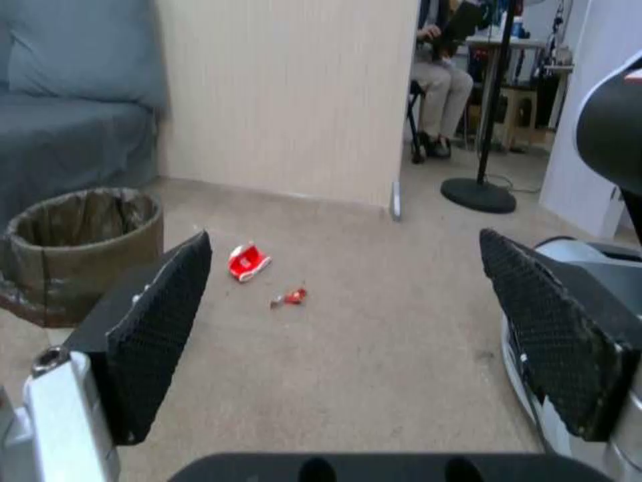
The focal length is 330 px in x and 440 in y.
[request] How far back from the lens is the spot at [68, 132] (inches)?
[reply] I'd estimate 43.4 inches.
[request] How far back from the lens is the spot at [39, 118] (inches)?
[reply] I'd estimate 42.5 inches.
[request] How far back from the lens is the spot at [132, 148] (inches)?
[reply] I'd estimate 55.7 inches.
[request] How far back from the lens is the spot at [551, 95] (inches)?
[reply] I'd estimate 188.3 inches.
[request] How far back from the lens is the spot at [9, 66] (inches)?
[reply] I'd estimate 55.9 inches.
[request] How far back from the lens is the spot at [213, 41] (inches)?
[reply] I'd estimate 58.5 inches.
